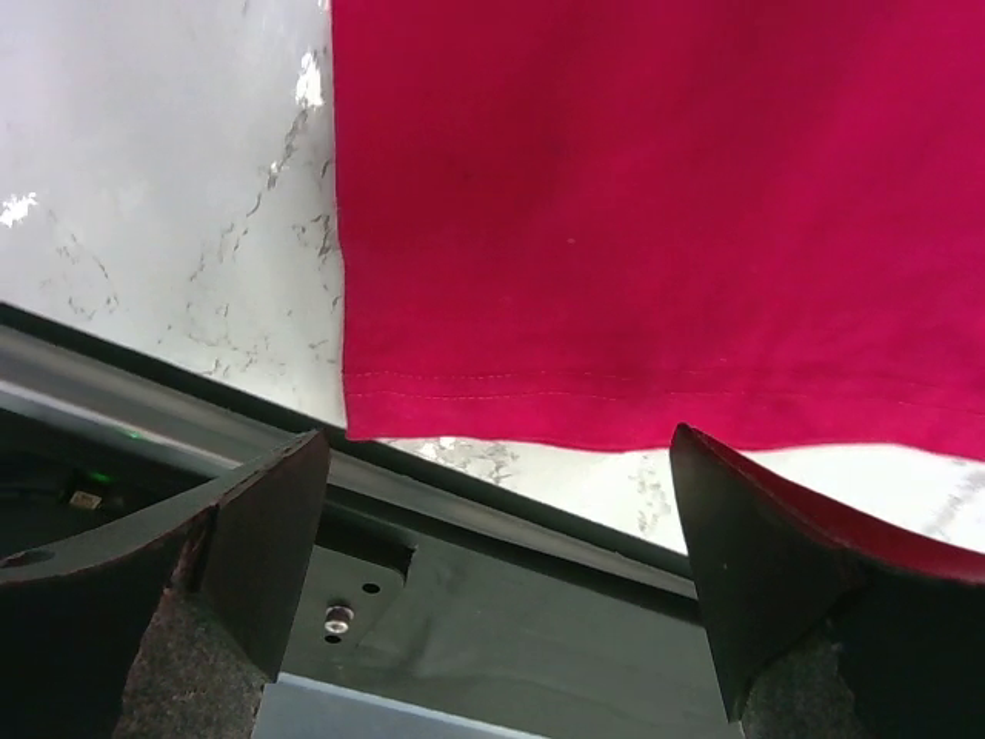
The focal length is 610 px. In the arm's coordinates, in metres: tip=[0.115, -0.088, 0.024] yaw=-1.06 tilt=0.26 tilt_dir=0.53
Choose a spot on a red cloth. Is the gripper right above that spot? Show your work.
Red cloth: at (631, 219)
Going straight down, the gripper lands at: (495, 400)
Error right in the picture ~ 0.030 m
Error up in the picture ~ 0.052 m
Picture right, in the arm's axes = (cos(yaw), sin(yaw)) = (cos(-1.06), sin(-1.06)) = (0.489, -0.872)
Picture up, in the arm's axes = (-sin(yaw), cos(yaw)) = (0.872, 0.489)
Move = error right * picture right + error up * picture up = 0.030 * (0.489, -0.872) + 0.052 * (0.872, 0.489) = (0.060, -0.001) m
New position = tip + move = (0.115, -0.088) + (0.060, -0.001) = (0.175, -0.089) m
Distance to move = sqrt(0.060**2 + (-0.001)**2) = 0.060 m
Lined up (within 0.02 m)? 0.060 >= 0.02, so no
